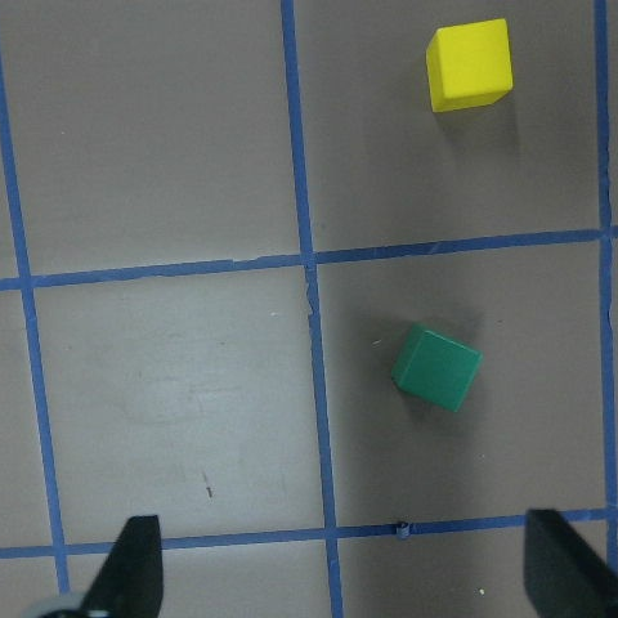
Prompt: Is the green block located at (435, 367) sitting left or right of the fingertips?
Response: Right

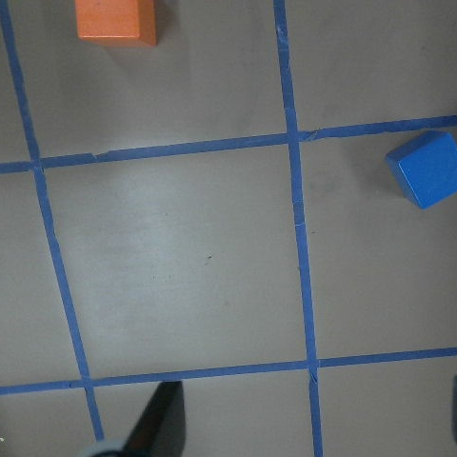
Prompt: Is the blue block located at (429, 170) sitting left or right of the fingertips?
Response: Right

